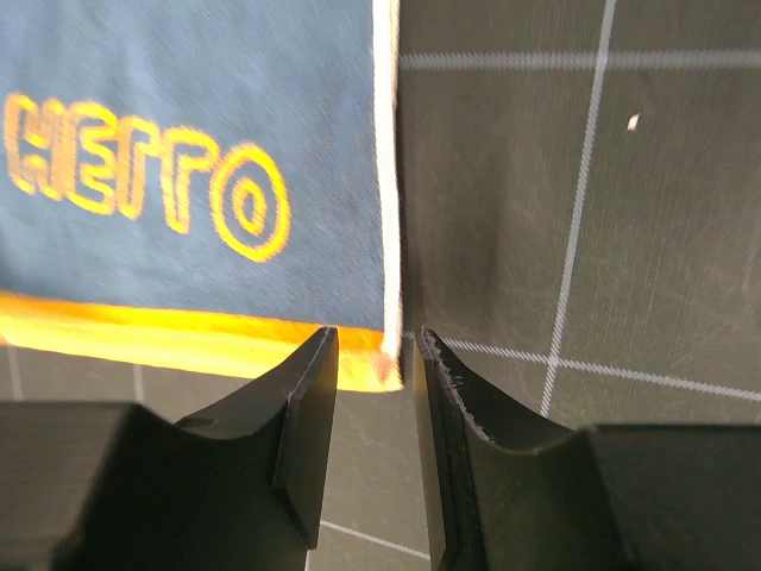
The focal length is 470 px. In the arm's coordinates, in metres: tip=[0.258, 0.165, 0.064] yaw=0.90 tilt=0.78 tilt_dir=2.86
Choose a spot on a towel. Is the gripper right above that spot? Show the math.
Towel: at (199, 208)
Spot straight below the gripper: (417, 310)
Offset right in the picture ≈ -0.098 m
Offset up in the picture ≈ 0.042 m
Picture right, in the arm's axes = (cos(yaw), sin(yaw)) = (cos(0.90), sin(0.90)) = (0.622, 0.783)
Picture up, in the arm's axes = (-sin(yaw), cos(yaw)) = (-0.783, 0.622)
Move = offset right × picture right + offset up × picture up = -0.098 × (0.622, 0.783) + 0.042 × (-0.783, 0.622) = (-0.094, -0.051) m
Target = tip + move = (0.258, 0.165) + (-0.094, -0.051) = (0.164, 0.114) m
Distance to move = √((-0.094)² + (-0.051)²) = 0.107 m
Lined up (within 0.02 m)? 0.107 ≥ 0.02, so no
